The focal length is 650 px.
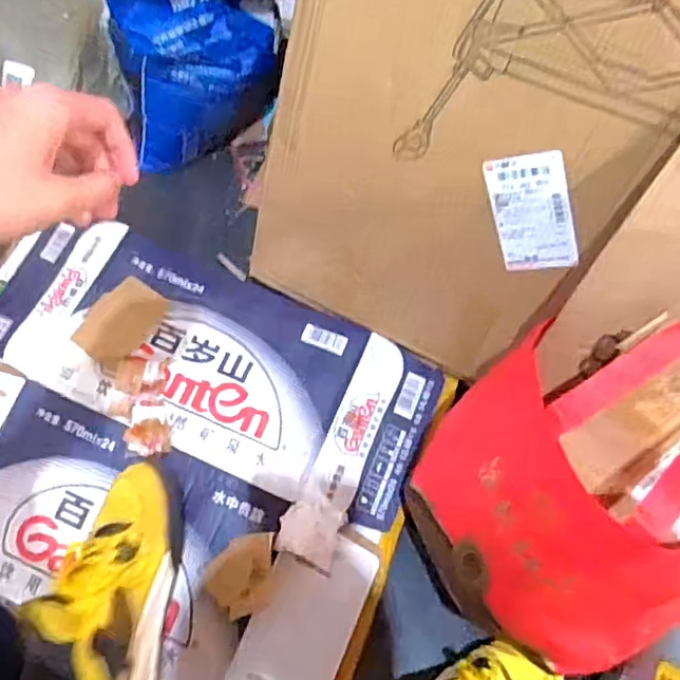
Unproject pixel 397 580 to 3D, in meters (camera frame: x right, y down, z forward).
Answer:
(0.068, 0.291, 0.803)

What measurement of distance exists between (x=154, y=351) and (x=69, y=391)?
0.118 m

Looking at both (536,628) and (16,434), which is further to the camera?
(16,434)

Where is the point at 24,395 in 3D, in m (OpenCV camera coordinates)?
(-0.405, 0.071, 0.807)

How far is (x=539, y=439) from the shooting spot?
1.810ft

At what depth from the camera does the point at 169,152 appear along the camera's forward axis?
40.69 inches

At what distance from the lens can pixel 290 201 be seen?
31.88 inches

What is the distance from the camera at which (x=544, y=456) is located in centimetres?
54.7

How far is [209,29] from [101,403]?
0.525 m

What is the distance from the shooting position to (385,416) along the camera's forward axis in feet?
2.775

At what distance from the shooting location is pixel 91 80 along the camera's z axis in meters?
0.996

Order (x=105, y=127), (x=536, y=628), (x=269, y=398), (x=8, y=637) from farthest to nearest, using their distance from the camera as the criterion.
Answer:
(x=269, y=398)
(x=536, y=628)
(x=8, y=637)
(x=105, y=127)

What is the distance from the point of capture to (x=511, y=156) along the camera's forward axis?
66.0 cm

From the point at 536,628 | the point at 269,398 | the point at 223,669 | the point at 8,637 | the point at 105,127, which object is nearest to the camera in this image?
the point at 105,127

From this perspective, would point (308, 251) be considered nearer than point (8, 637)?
No

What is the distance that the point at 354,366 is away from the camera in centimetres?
85.8

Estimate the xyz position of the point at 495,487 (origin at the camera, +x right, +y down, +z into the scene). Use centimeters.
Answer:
(13.9, 13.2, 60.2)

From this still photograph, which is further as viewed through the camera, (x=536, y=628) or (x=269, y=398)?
(x=269, y=398)

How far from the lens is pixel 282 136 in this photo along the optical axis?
75.1 centimetres

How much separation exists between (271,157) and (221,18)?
0.247 metres

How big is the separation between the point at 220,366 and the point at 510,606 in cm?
44.2

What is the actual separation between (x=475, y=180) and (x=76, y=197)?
464mm

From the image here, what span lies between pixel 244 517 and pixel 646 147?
1.890 ft
